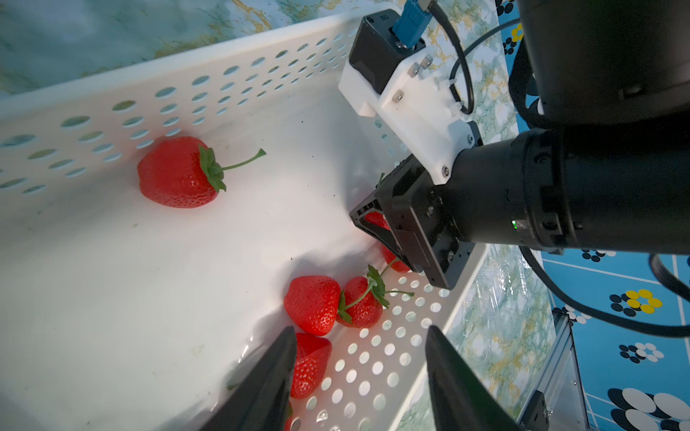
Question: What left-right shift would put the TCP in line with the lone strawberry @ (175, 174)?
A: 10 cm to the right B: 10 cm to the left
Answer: B: 10 cm to the left

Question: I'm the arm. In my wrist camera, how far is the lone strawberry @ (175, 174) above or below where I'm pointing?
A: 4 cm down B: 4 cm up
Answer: B: 4 cm up

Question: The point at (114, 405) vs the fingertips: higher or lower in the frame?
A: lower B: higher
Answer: A: lower

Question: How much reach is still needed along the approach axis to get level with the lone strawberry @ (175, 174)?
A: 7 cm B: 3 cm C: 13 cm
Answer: A: 7 cm

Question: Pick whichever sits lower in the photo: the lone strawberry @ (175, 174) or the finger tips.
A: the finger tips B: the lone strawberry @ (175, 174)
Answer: A: the finger tips

